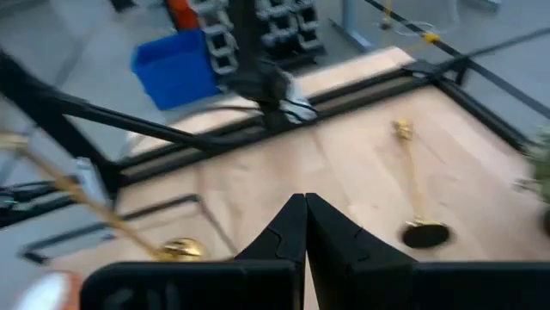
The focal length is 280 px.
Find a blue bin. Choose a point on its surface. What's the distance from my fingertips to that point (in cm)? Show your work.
Where the fingertips would meet: at (303, 204), depth ≈ 10.9 cm
Blue bin: at (170, 64), depth ≈ 199.5 cm
Forward = object depth − fingertip depth = 199.5 − 10.9 = 188.6 cm
Right of the fingertips ≈ -77.3 cm
Down from the fingertips ≈ -68.4 cm
Distance = √(forward² + right² + down²) = √(188.6² + (-77.3)² + (-68.4)²) = 215.0 cm
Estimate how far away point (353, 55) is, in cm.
230.8
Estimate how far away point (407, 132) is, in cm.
51.7
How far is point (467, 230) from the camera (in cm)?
39.9
